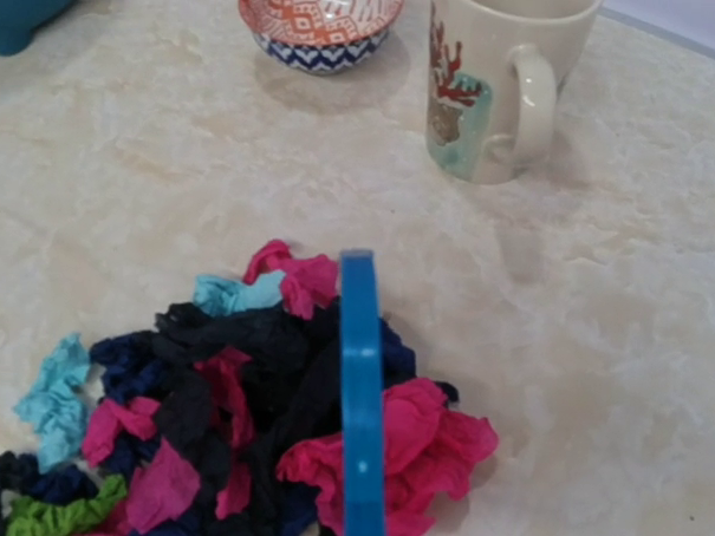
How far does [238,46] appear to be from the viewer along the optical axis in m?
0.462

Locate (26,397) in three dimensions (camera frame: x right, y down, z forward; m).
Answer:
(-0.175, 0.068, 0.291)

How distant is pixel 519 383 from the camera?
12.71 inches

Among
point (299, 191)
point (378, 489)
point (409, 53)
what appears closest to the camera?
point (378, 489)

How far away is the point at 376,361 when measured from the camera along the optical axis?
116 millimetres

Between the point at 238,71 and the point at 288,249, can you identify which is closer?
the point at 288,249

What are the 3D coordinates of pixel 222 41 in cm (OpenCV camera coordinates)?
(-10.9, -18.4, 46.6)

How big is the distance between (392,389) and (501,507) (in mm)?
88

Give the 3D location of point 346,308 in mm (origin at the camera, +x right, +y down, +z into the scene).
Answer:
(-2, 8, 123)

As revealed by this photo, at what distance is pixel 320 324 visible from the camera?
0.898ft

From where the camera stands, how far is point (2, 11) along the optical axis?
425mm

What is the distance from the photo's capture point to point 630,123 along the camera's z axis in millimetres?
427

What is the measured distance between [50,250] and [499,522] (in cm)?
31.3

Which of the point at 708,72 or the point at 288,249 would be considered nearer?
the point at 288,249

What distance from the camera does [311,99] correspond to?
1.415 ft

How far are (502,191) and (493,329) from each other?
10.1 cm

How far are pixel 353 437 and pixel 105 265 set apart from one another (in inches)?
11.54

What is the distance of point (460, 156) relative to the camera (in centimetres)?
37.4

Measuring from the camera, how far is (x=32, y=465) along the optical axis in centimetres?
27.8

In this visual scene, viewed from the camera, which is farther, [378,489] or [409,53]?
[409,53]

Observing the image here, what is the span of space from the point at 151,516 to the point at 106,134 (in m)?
0.278

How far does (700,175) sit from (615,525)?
26.2 centimetres

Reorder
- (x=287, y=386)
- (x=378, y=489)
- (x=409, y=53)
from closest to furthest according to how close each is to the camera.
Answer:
(x=378, y=489)
(x=287, y=386)
(x=409, y=53)
